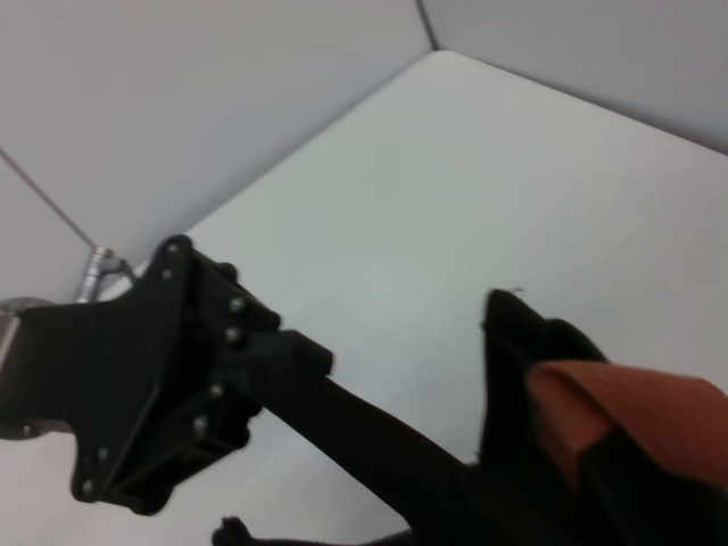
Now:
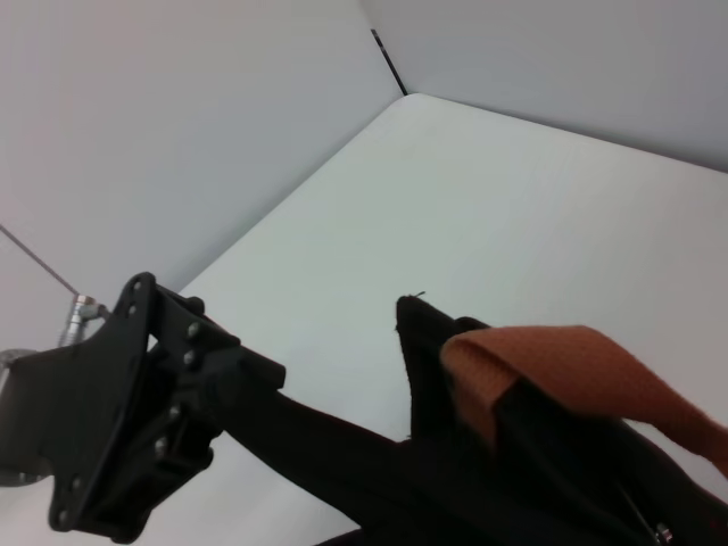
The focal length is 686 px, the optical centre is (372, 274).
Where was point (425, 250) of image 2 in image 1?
[445, 219]
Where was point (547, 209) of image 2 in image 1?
[578, 188]
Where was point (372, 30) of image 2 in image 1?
out of view
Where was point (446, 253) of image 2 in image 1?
[466, 223]
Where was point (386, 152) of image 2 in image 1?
[410, 110]
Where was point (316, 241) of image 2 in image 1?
[330, 198]
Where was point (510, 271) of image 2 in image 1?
[533, 249]
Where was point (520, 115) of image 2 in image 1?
[557, 83]
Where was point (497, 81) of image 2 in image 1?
[537, 45]
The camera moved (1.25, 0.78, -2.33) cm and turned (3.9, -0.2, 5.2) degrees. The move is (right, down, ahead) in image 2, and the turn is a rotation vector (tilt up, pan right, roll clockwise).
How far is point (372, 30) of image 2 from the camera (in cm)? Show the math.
In image 1: out of view, so can't triangulate
Depth ≈ 75.6 cm
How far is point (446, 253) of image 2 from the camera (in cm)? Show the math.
In image 1: (466, 223)
Lens distortion: small
Without the rotation = (466, 223) rotated by (-3.9, 0.2, -5.2) degrees = (465, 261)
Disparity in x = 465 - 446 = 19 px
Pixels from centre = 465 - 372 = 93 px
Depth = (focal length · move right - pixels from centre · move ahead) / disparity = (686 · 1.25 - 93 · (-2.33)) / 19 = (857.5 - (-216.69)) / 19 = 1074.19 / 19 = 56.5 cm
